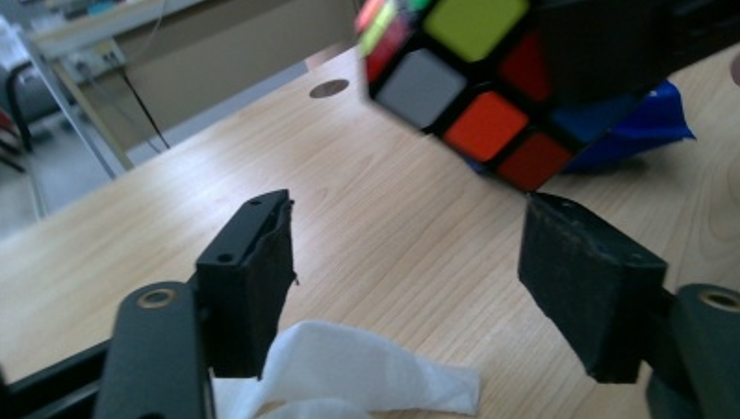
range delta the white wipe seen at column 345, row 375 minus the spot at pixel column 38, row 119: -267.1cm
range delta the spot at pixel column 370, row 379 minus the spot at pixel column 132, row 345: 12.1cm
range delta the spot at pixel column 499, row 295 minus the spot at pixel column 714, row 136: -4.9cm
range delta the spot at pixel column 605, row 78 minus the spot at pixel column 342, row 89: -37.5cm
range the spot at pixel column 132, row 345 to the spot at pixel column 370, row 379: 13.7cm
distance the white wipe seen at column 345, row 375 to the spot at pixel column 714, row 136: 26.1cm
